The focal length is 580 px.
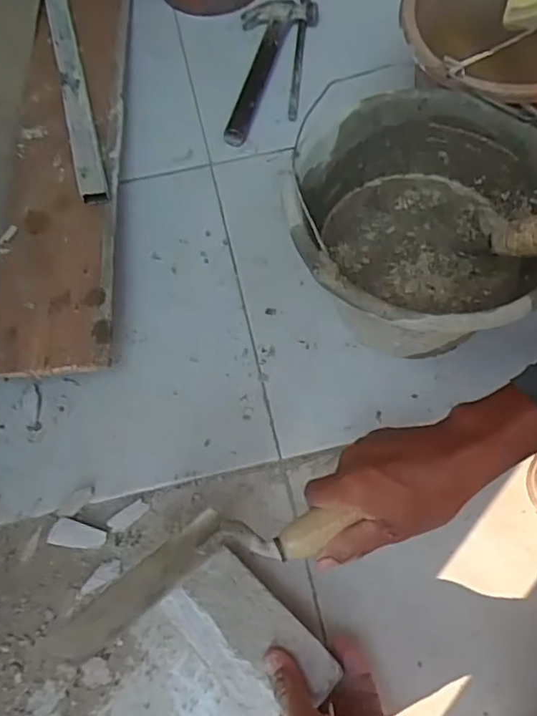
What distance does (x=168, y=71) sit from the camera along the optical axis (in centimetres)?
84.1

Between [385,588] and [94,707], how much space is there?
0.269 metres

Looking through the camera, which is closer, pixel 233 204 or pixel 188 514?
pixel 188 514

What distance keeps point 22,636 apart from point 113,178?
0.498 m

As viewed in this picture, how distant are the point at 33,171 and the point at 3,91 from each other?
16.7cm

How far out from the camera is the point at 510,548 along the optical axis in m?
0.511

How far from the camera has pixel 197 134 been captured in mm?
770

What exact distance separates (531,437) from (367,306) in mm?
157

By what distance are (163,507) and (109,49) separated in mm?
635

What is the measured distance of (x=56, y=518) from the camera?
1.783ft

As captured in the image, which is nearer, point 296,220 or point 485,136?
point 296,220

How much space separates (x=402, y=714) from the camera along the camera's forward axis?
454 mm

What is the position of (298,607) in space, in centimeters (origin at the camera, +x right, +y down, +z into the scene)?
(2.4, 20.6, 46.0)

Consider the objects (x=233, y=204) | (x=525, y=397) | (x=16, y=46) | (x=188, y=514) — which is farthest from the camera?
(x=16, y=46)

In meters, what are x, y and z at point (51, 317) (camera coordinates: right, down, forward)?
(-0.220, -0.040, 0.596)

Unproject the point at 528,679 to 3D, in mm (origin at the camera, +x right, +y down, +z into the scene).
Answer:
(219, 271, 462)

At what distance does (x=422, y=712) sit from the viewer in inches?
17.86

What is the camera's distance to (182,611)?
0.471 m

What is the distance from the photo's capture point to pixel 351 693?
427mm

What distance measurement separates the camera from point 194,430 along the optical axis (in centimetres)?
57.8

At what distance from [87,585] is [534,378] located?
0.416 metres

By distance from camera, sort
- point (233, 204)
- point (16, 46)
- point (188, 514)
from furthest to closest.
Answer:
point (16, 46) → point (233, 204) → point (188, 514)

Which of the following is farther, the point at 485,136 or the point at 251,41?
the point at 251,41
